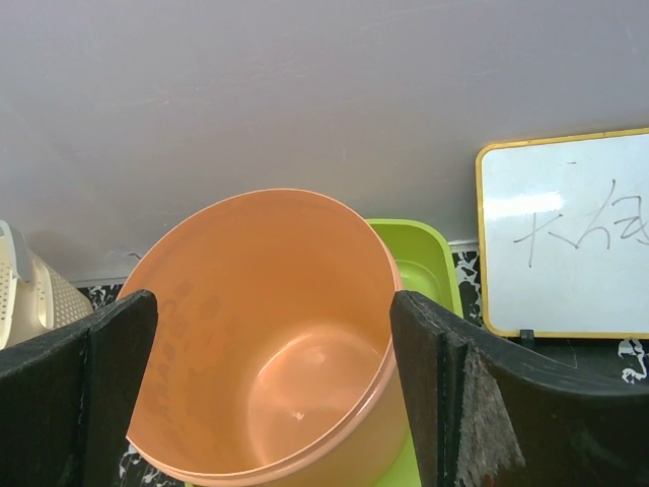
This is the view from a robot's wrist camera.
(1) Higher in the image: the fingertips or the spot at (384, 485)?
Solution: In the image, the fingertips appear higher than the spot at (384, 485).
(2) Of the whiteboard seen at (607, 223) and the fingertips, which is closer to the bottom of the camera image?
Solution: The fingertips are nearer the bottom of the camera image than the whiteboard seen at (607, 223).
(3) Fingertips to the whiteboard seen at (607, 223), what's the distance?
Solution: Distance is 445 millimetres.
